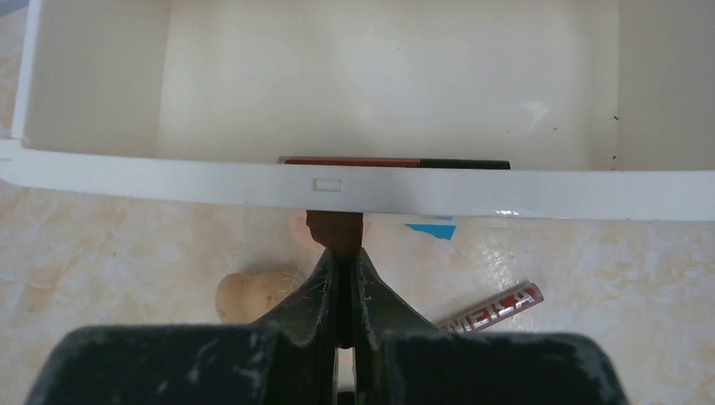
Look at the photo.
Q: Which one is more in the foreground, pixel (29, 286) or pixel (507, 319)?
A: pixel (507, 319)
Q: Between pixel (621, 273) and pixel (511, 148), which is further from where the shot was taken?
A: pixel (621, 273)
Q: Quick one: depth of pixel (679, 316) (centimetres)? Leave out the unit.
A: 22.6
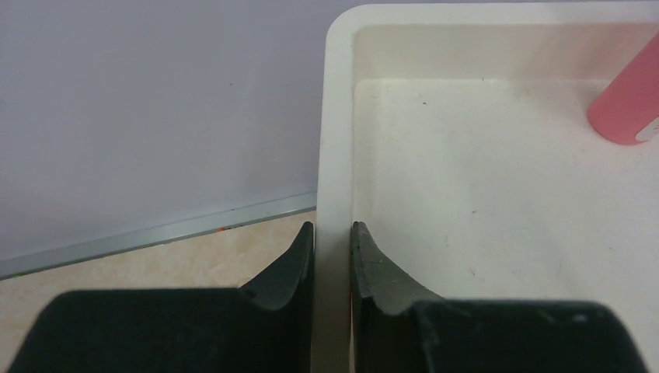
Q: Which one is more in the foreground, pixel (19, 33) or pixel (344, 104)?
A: pixel (344, 104)
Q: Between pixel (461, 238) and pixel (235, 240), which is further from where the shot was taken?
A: pixel (235, 240)
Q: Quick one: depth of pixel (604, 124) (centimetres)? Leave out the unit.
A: 17.8
